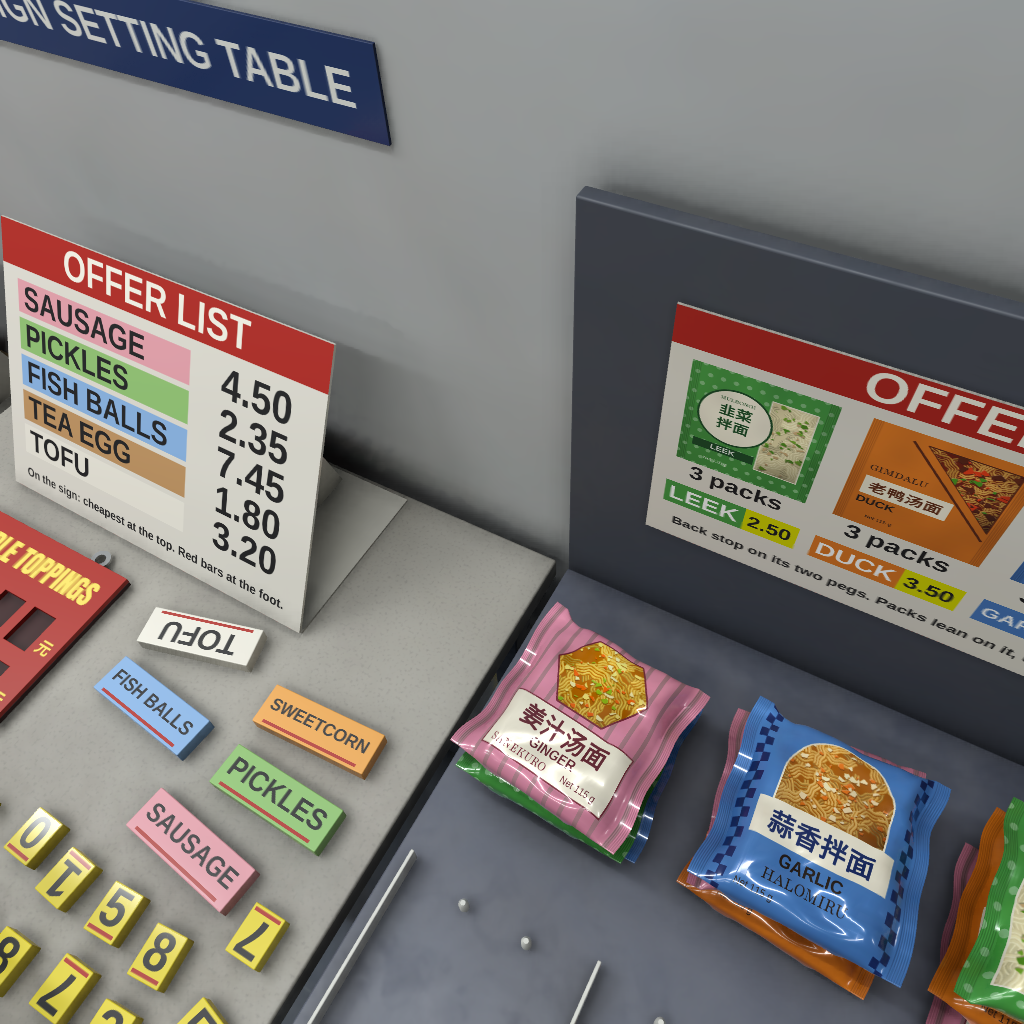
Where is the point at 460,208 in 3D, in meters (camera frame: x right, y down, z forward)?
(-0.038, -0.222, 0.612)

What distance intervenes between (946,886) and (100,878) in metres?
0.692

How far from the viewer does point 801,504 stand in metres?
0.613

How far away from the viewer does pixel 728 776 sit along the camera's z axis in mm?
662

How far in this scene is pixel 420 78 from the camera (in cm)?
54.7

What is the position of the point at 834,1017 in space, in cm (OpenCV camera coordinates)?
(23.5, 36.8, 61.0)

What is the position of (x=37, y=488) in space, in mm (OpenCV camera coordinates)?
(-543, -27, 960)

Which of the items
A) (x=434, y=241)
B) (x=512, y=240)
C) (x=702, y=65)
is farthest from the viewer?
(x=434, y=241)

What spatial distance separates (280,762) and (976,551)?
1.953ft

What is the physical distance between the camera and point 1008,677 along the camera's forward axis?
0.642 meters

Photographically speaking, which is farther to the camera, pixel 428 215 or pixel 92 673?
pixel 92 673

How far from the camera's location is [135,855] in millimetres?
720

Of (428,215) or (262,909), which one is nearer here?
(428,215)

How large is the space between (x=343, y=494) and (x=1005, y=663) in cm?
65.7

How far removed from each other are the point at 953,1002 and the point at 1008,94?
55.6cm

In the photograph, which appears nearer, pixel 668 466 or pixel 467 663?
pixel 668 466

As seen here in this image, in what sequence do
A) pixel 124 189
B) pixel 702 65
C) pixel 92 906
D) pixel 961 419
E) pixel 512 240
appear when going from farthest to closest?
1. pixel 124 189
2. pixel 92 906
3. pixel 512 240
4. pixel 961 419
5. pixel 702 65

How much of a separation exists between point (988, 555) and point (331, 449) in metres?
0.690

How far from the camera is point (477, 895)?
0.670m

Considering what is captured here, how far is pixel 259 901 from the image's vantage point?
693 millimetres

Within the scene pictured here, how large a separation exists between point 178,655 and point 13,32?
0.571 meters

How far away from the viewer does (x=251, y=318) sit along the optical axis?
737 millimetres

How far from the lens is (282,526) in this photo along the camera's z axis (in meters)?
0.800
